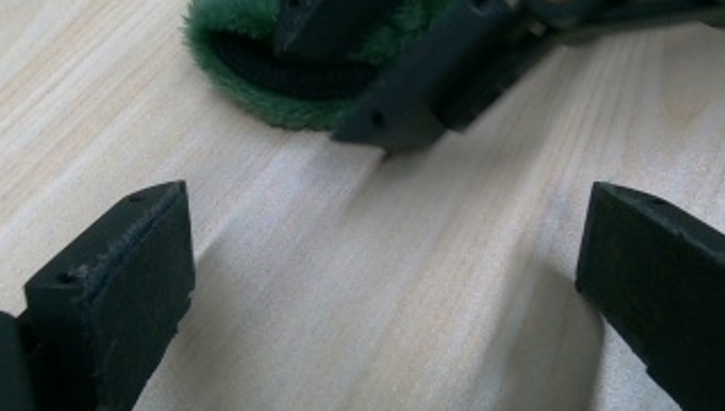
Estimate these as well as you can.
Guess how far pixel column 542, row 232 is from the lens.
a. 11.1 centimetres b. 5.3 centimetres

a

Straight-line distance, pixel column 480, row 148 to pixel column 364, row 73?
a. 0.3 centimetres b. 1.6 centimetres c. 3.3 centimetres d. 0.7 centimetres

c

Of pixel column 364, row 73 and pixel column 164, row 275, which one is farther from the camera?
a. pixel column 164, row 275 b. pixel column 364, row 73

b

Estimate how far from the lens pixel column 198, row 230 is.
a. 32.7 centimetres b. 10.8 centimetres c. 18.8 centimetres

b

Report the point-to-point distance between pixel column 198, row 230 and pixel column 164, row 275.
a. 1.7 centimetres b. 3.2 centimetres c. 0.9 centimetres

b

